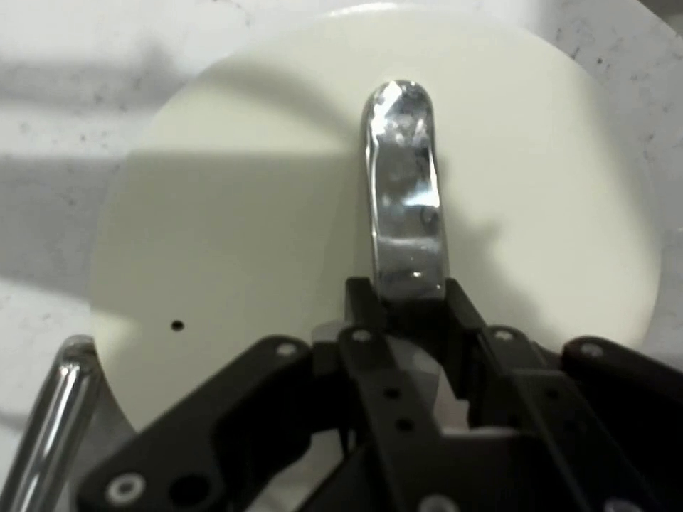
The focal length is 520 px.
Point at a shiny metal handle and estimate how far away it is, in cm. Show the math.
Position in the image: (65, 400)
Edge pixels: (29, 419), (82, 439)
Apparent span = √((82 − 29)² + (439 − 419)²) = 57 px
Physical span ≈ 1.9 cm
Depth = focal length × physical span ÷ apparent span = 520 × 1.9 ÷ 57 = 17.3 cm
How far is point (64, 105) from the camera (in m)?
0.165
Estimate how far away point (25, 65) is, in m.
0.160
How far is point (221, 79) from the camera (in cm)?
15.5
